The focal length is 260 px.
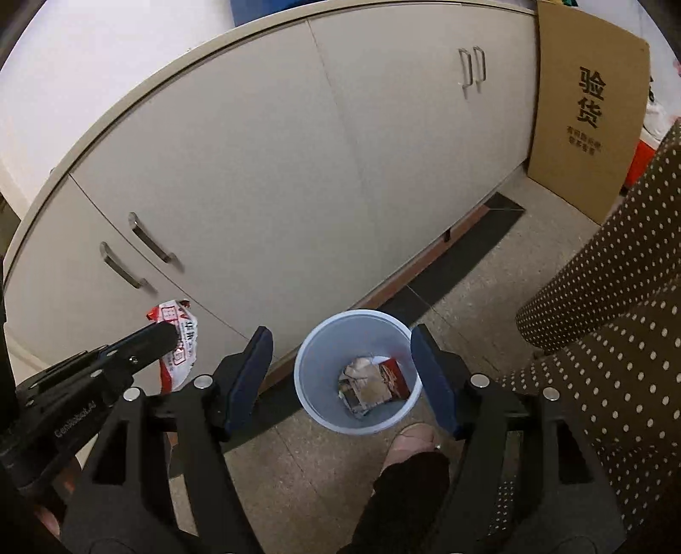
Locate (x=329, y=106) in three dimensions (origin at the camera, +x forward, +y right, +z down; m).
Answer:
(0.353, -0.019, -0.242)

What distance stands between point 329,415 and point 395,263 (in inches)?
17.58

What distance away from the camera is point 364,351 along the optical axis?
64.9 cm

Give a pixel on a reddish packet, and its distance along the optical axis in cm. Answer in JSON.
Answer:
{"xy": [394, 375], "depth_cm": 61.0}

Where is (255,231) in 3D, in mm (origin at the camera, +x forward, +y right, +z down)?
(419, -143, -53)

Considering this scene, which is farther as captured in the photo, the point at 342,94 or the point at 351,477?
the point at 351,477

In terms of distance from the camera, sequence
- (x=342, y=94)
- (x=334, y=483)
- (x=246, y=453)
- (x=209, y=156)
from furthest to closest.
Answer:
(x=246, y=453) > (x=334, y=483) > (x=342, y=94) > (x=209, y=156)

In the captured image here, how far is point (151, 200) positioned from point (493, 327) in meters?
0.84

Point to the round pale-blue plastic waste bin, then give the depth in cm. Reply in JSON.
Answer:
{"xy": [358, 371], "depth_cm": 63.5}

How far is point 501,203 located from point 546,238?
0.23m

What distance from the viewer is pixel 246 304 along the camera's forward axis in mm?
504

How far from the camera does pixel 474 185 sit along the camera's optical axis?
2.462 feet

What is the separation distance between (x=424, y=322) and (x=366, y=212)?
1.276 ft

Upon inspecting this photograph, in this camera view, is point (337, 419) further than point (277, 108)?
Yes

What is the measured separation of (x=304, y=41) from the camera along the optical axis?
0.26 metres

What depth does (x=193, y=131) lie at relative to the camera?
26.6 cm

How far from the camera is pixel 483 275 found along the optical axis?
76.0 cm

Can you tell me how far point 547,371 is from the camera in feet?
0.48

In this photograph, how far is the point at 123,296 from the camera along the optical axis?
32.2 centimetres

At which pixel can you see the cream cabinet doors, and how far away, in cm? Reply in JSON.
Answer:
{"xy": [341, 171], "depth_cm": 44.5}
